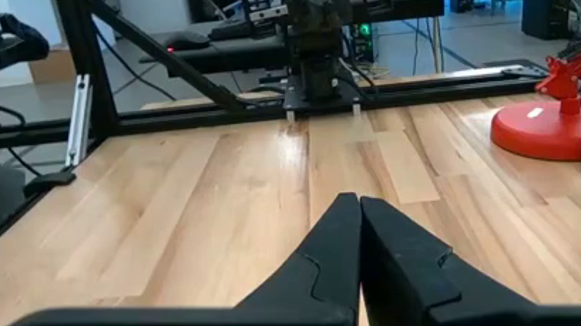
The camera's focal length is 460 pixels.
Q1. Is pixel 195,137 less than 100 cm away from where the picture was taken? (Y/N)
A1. Y.

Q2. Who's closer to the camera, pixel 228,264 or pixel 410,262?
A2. Pixel 410,262.

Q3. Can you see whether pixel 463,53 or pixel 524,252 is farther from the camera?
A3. Pixel 463,53.

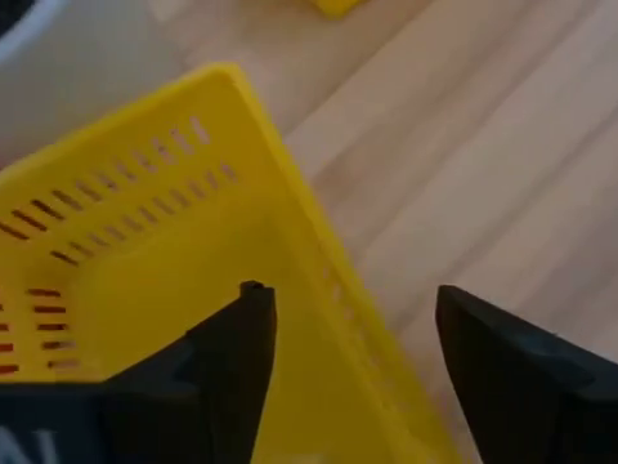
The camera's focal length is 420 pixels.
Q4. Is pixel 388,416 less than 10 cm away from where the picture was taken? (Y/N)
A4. N.

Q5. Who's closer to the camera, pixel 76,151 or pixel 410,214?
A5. Pixel 76,151.

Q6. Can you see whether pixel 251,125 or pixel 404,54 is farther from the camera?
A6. Pixel 404,54.

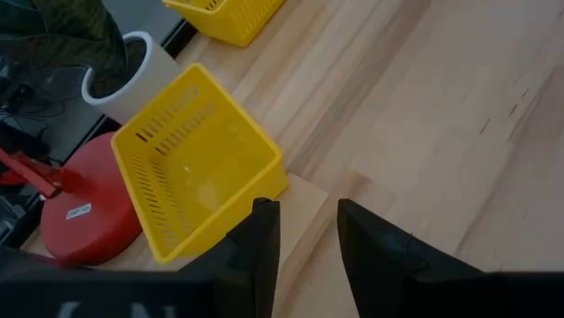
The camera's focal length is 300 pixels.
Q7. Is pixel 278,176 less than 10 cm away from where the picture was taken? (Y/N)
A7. N.

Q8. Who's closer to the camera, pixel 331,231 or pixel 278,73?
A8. Pixel 331,231.

